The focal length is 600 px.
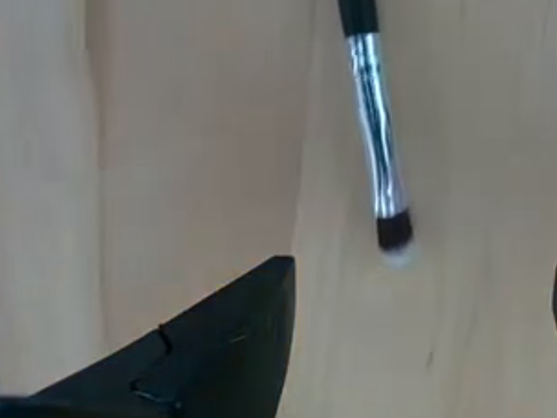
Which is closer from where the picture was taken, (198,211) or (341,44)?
(341,44)

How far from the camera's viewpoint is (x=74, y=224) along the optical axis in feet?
0.517

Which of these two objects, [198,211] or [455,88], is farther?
[198,211]

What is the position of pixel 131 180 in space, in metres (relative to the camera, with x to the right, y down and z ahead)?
(-0.035, -0.007, 0.151)

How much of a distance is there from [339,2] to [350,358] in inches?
3.50

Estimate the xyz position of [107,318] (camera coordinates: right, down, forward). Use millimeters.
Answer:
(-44, 28, 165)

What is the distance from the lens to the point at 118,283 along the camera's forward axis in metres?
0.161

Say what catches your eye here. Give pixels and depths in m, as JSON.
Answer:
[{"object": "thin dark-handled brush", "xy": [363, 46], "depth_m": 0.127}]

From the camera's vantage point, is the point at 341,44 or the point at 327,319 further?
the point at 327,319

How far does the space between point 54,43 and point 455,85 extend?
0.303 feet

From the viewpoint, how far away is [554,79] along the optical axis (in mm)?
123

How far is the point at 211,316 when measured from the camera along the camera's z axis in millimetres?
82

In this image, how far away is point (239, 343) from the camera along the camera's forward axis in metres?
0.077

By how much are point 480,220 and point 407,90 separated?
0.036 meters

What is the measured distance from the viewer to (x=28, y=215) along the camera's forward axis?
0.159 metres

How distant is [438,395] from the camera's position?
0.507ft

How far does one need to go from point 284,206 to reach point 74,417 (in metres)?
0.102

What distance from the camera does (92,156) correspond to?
5.92 inches
